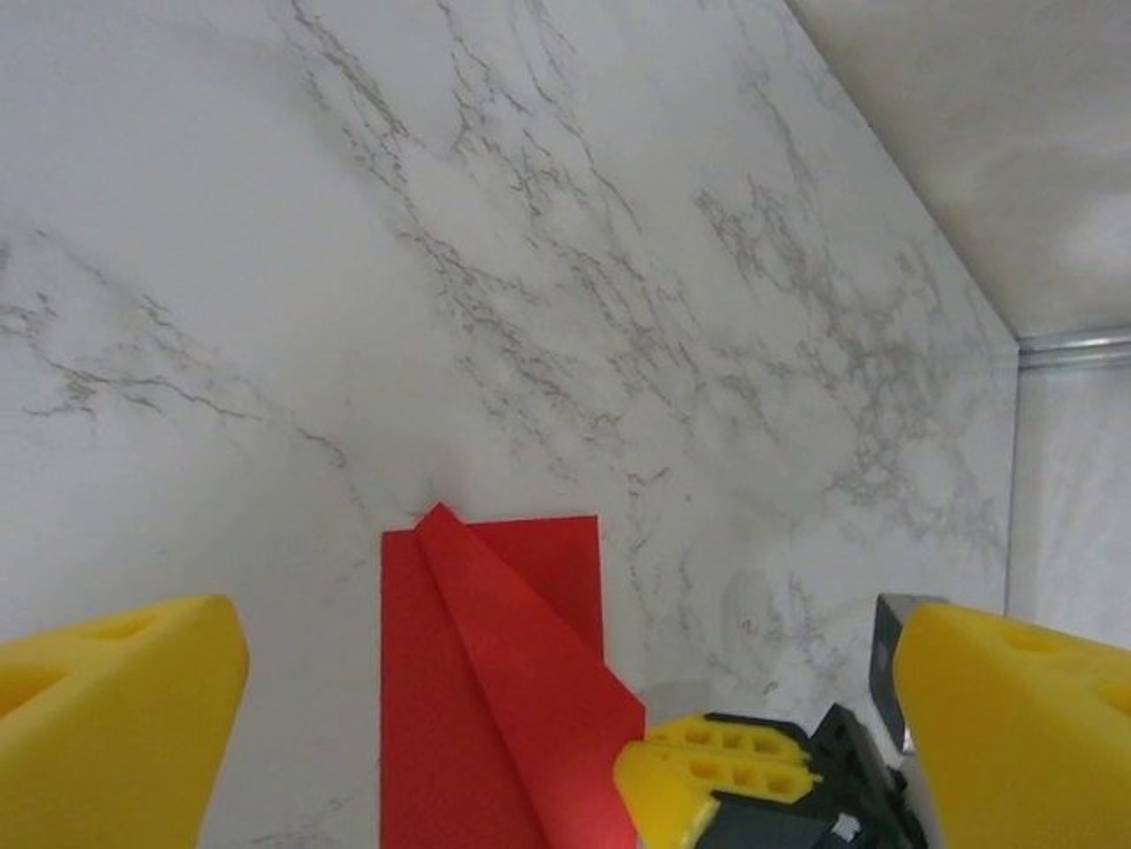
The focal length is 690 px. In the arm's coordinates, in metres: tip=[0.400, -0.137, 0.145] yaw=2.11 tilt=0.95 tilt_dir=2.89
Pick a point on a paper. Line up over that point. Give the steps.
Paper: pixel (478, 708)
Where the gripper would land: (230, 557)
Offset right in the image: about 0.084 m
Offset up in the image: about -0.058 m
Image right, in the arm's axes = (cos(yaw), sin(yaw)) = (cos(2.11), sin(2.11)) = (-0.513, 0.858)
Image up, in the arm's axes = (-sin(yaw), cos(yaw)) = (-0.858, -0.513)
Move = offset right * image right + offset up * image up = 0.084 * (-0.513, 0.858) + (-0.058) * (-0.858, -0.513) = (0.007, 0.102) m
Goal = tip + move = (0.400, -0.137) + (0.007, 0.102) = (0.407, -0.035) m
Length of the move = sqrt(0.007^2 + 0.102^2) = 0.102 m
Lined up before moving (within 0.02 m)? 0.102 >= 0.02, so no
